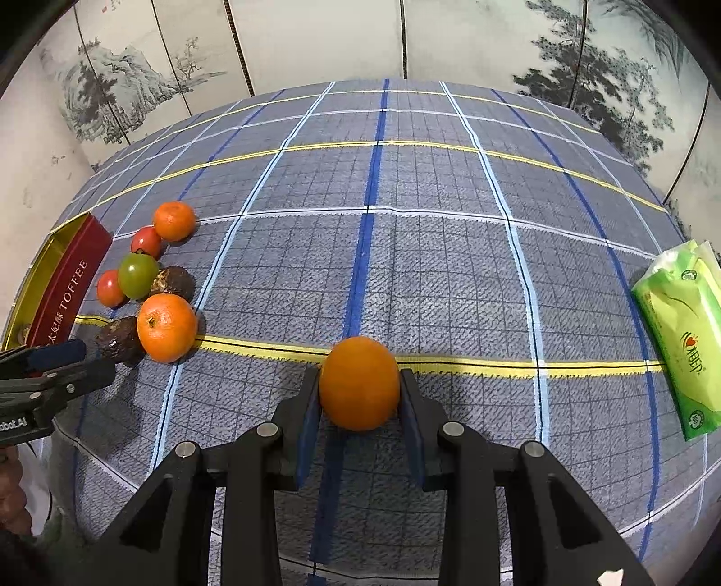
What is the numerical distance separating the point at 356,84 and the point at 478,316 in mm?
483

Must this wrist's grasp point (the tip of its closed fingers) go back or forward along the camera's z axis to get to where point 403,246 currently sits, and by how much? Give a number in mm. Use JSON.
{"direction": "forward", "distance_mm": 41}

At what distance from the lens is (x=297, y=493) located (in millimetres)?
104

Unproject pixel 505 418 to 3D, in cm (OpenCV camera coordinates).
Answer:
(7.1, 5.4, 11.2)

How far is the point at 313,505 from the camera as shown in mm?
100

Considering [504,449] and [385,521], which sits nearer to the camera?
[504,449]

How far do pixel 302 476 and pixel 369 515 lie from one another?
0.06 m

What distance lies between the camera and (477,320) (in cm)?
13.9

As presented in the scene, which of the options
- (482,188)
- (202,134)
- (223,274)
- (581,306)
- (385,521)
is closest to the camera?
(385,521)

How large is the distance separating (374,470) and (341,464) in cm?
1.5

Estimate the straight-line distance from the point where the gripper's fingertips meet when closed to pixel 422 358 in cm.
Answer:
3.2

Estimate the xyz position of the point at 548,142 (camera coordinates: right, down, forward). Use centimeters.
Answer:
(24.7, -21.2, 24.9)

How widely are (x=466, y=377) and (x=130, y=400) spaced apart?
208mm

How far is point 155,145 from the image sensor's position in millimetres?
399

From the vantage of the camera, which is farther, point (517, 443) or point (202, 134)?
point (202, 134)

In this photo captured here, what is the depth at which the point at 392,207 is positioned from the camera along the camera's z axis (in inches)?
7.46

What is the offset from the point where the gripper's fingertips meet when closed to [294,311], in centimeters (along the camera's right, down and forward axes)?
(-3.7, -3.3, 2.4)

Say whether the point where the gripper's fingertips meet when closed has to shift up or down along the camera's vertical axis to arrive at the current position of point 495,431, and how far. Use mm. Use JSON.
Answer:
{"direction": "down", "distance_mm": 23}

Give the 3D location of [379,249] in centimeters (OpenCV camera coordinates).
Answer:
(1.3, -3.5, 17.0)

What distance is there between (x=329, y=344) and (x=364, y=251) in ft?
0.21

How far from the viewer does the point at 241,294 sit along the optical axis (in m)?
0.16

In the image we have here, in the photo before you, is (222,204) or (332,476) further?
(222,204)

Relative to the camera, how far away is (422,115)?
0.28 metres

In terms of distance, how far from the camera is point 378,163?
8.78 inches

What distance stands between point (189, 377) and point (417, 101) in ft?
1.40

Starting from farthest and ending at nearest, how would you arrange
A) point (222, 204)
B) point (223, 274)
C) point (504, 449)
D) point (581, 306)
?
point (222, 204) > point (223, 274) > point (581, 306) > point (504, 449)

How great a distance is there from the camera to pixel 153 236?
7.09 inches
